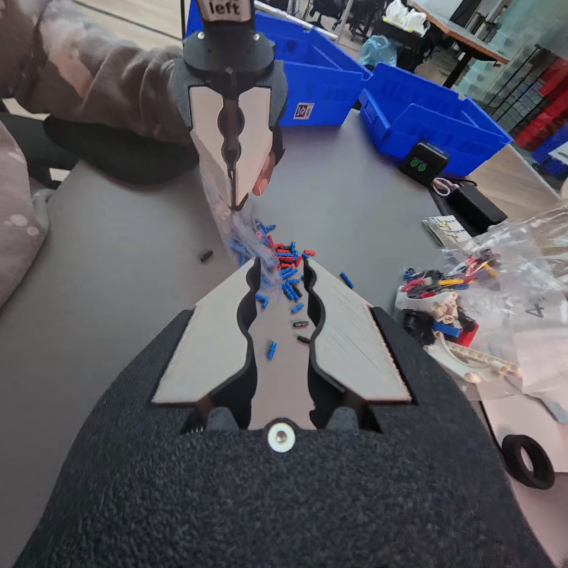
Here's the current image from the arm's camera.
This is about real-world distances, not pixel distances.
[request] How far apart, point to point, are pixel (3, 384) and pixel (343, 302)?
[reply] Roughly 0.235 meters.
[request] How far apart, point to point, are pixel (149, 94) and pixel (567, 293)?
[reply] Roughly 0.451 meters.
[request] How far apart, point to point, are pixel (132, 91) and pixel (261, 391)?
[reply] Roughly 0.345 meters.
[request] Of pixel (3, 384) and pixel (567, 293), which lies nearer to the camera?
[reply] Pixel (3, 384).
